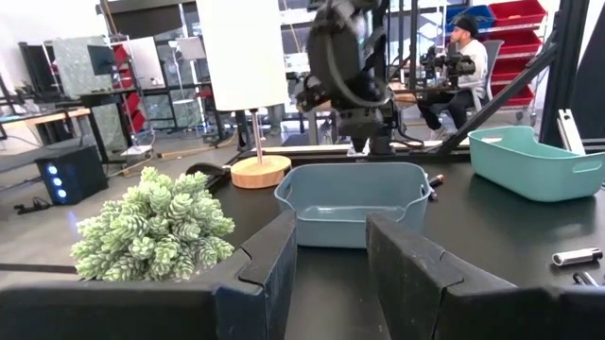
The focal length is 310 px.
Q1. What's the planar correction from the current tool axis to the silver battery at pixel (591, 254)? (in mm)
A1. Aligning the claw with the silver battery at pixel (591, 254) in the gripper's frame takes 283 mm right and 130 mm down.

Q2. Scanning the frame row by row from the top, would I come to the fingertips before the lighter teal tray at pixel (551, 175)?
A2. Nope.

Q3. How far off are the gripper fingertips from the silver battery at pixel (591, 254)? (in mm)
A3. Close to 355 mm.

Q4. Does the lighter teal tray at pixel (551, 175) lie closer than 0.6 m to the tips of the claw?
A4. Yep

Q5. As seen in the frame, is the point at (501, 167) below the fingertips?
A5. Nope.

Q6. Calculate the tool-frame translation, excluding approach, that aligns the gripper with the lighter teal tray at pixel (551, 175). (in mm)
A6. Move the gripper 319 mm right and 86 mm down.

